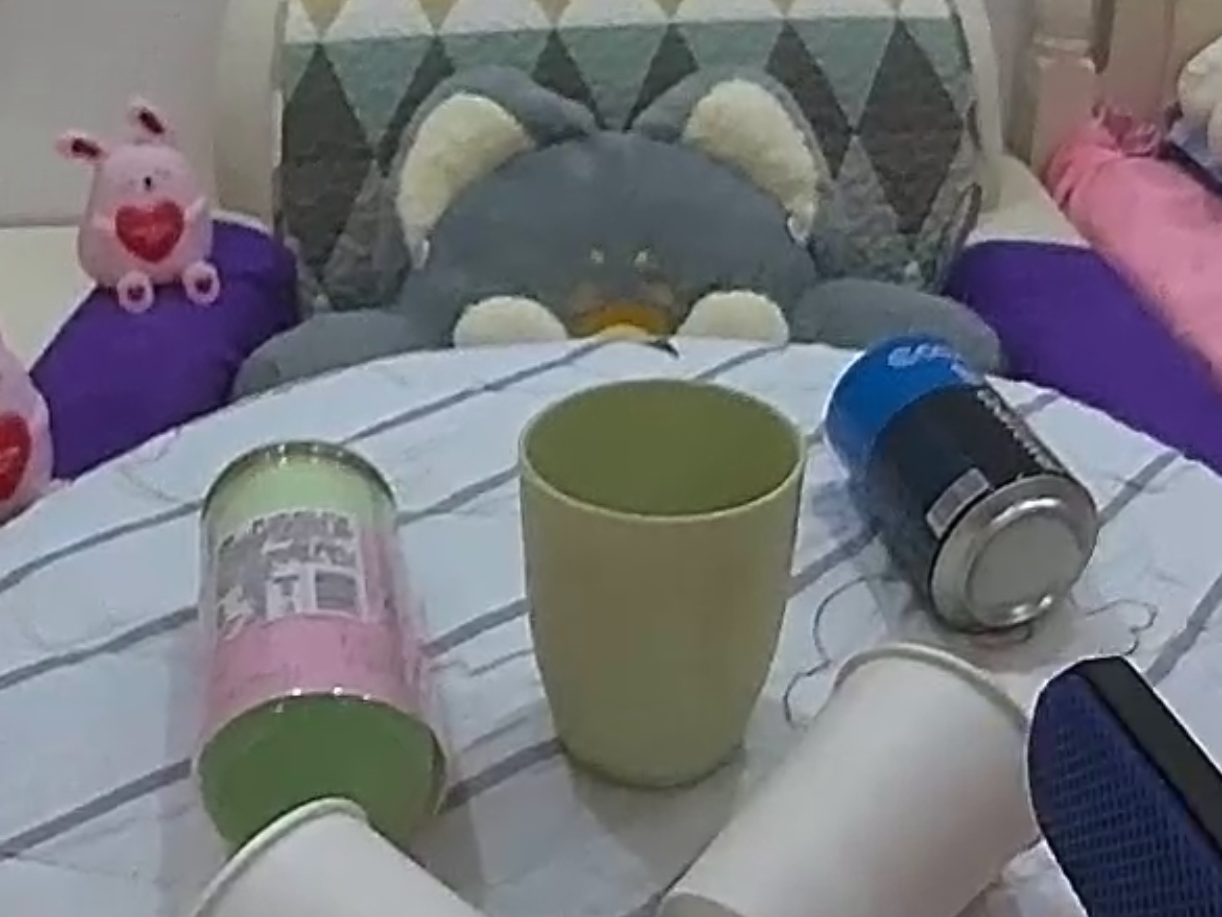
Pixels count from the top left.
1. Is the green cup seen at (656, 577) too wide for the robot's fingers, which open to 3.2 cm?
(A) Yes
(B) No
A
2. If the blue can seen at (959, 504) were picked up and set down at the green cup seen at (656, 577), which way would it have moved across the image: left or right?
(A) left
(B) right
A
